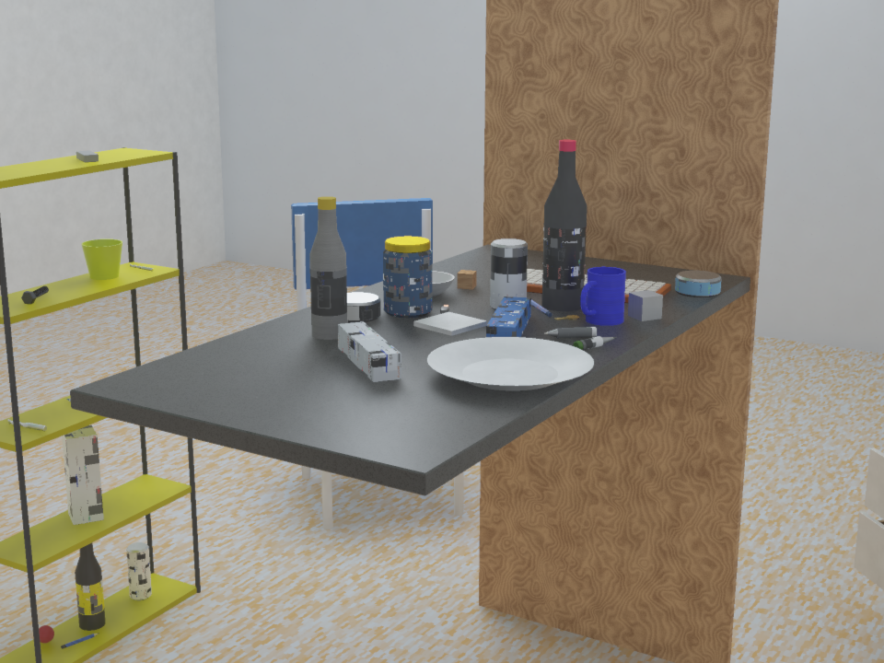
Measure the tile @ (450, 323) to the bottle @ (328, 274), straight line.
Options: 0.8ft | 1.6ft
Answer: 0.8ft
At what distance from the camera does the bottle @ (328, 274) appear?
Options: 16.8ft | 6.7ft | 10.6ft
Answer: 6.7ft
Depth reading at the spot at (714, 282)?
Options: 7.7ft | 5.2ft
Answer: 7.7ft
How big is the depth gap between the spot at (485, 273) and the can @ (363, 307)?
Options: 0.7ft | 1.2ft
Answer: 1.2ft
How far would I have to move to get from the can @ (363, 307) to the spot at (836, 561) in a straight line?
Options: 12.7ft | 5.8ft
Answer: 5.8ft
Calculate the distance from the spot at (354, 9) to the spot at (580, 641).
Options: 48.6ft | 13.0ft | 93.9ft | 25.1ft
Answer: 13.0ft
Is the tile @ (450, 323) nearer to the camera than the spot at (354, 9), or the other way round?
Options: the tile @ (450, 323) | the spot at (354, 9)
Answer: the tile @ (450, 323)
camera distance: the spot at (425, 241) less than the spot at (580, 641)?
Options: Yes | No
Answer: Yes
